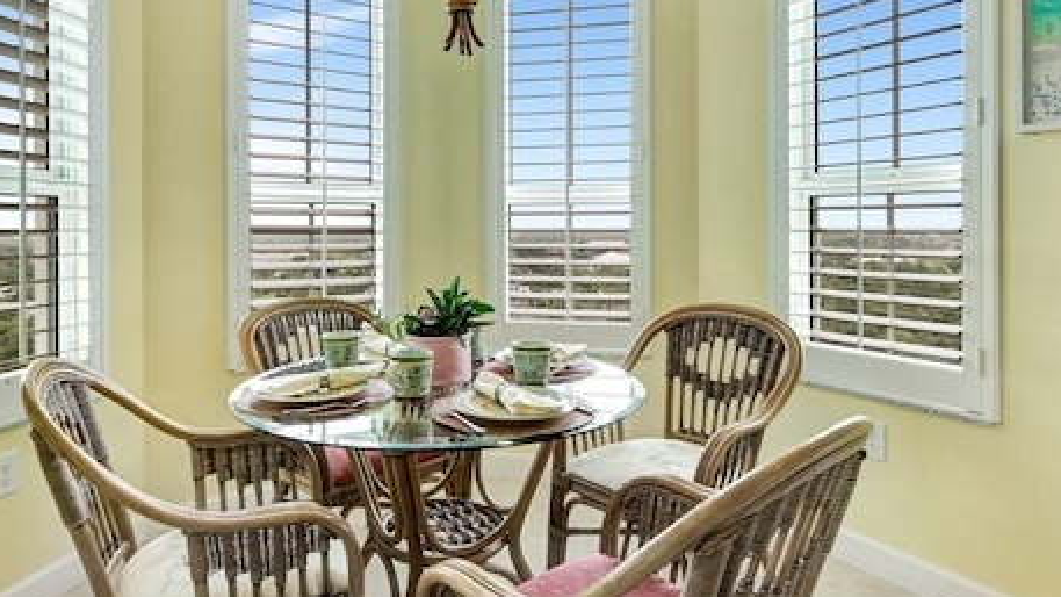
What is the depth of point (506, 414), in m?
1.584
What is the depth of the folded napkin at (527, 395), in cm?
160.7
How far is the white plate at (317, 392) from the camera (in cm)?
173.3
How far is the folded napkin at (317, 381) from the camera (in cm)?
178.5
